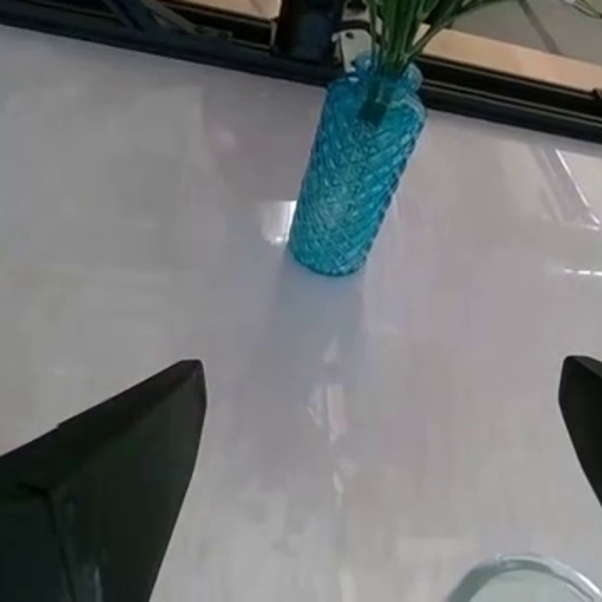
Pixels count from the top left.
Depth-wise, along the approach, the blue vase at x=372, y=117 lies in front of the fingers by 8.0 in.
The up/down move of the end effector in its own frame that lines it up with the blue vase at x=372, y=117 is 1.8 in up.
